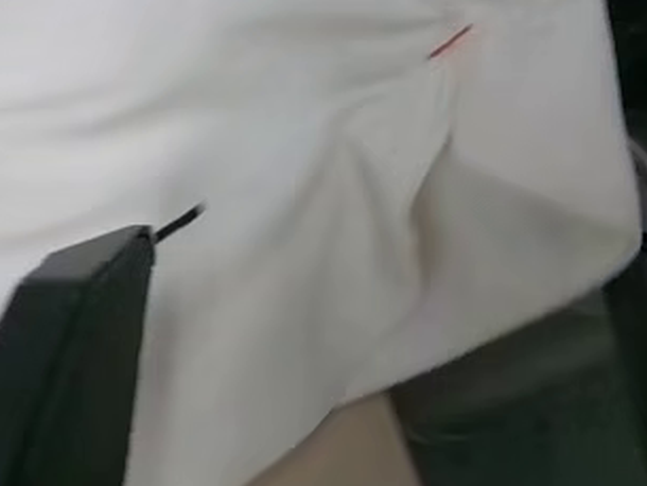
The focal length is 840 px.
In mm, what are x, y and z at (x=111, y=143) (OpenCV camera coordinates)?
(-38, -18, 147)

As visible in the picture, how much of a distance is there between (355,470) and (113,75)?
81mm

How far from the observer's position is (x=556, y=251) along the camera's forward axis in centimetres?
10.9

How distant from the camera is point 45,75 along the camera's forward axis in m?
0.156

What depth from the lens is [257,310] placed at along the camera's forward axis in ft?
0.453

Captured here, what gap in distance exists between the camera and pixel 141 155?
0.475 feet

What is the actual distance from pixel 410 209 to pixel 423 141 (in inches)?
0.42

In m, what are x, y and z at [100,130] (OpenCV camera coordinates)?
(-0.040, -0.020, 0.148)

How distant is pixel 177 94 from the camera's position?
0.145 meters

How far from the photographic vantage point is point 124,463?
0.088 metres

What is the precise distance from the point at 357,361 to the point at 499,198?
39mm

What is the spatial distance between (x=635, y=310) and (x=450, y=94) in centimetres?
4.8

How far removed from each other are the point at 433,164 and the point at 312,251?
0.077 ft

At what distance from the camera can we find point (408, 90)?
13.4 centimetres

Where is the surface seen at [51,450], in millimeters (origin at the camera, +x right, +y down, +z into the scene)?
(-22, 17, 66)

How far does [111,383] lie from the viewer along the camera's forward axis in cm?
8.3

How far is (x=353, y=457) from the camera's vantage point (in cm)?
14.2
